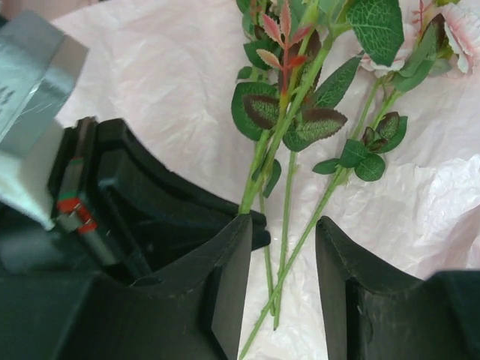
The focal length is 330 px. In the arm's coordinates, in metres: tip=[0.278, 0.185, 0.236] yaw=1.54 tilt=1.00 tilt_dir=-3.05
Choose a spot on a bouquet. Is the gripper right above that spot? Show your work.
Bouquet: pixel (423, 43)
Going straight down, the gripper lands at: (321, 222)
Error right in the picture ≈ 0.104 m
Error up in the picture ≈ 0.169 m
Picture right, in the arm's axes = (cos(yaw), sin(yaw)) = (cos(1.54), sin(1.54)) = (0.031, 1.000)
Picture up, in the arm's axes = (-sin(yaw), cos(yaw)) = (-1.000, 0.031)
Move = error right * picture right + error up * picture up = 0.104 * (0.031, 1.000) + 0.169 * (-1.000, 0.031) = (-0.166, 0.109) m
Target = tip + move = (0.278, 0.185) + (-0.166, 0.109) = (0.112, 0.294) m
Length of the move = sqrt((-0.166)^2 + 0.109^2) = 0.199 m
Lined up (within 0.02 m)? 0.199 >= 0.02, so no
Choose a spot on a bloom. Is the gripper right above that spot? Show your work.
Bloom: pixel (467, 28)
Going straight down, the gripper lands at: (321, 222)
Error right in the picture ≈ 0.144 m
Error up in the picture ≈ 0.180 m
Picture right, in the arm's axes = (cos(yaw), sin(yaw)) = (cos(1.54), sin(1.54)) = (0.031, 1.000)
Picture up, in the arm's axes = (-sin(yaw), cos(yaw)) = (-1.000, 0.031)
Move = error right * picture right + error up * picture up = 0.144 * (0.031, 1.000) + 0.180 * (-1.000, 0.031) = (-0.176, 0.150) m
Target = tip + move = (0.278, 0.185) + (-0.176, 0.150) = (0.102, 0.335) m
Length of the move = sqrt((-0.176)^2 + 0.150^2) = 0.231 m
Lined up (within 0.02 m)? 0.231 >= 0.02, so no
